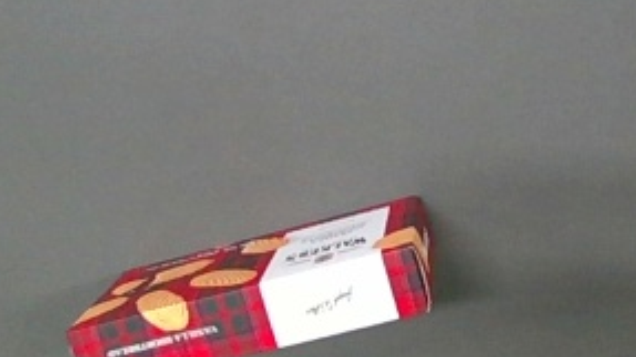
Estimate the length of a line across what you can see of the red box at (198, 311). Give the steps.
Real size ≈ 22.2 cm
Endpoints: (72, 345), (430, 251)
Size in pixels = √((430 − 72)² + (345 − 251)²) = 370 px
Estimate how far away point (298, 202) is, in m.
0.570
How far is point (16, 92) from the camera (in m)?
0.560
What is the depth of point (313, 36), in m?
0.551
